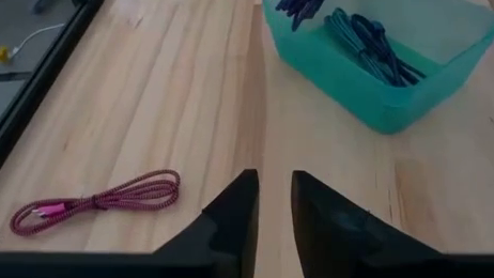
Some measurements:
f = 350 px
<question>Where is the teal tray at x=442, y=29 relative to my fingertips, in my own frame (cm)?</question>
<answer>17.4 to the right; 3.3 up; 24.6 forward</answer>
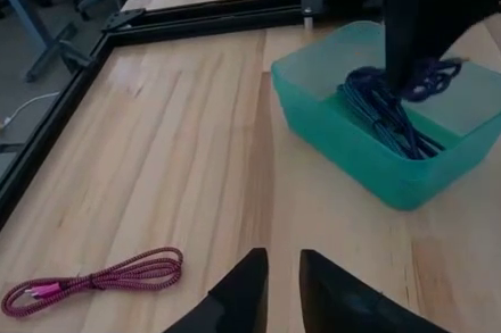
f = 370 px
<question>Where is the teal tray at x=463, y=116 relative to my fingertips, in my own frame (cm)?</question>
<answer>18.1 to the right; 1.7 up; 24.9 forward</answer>
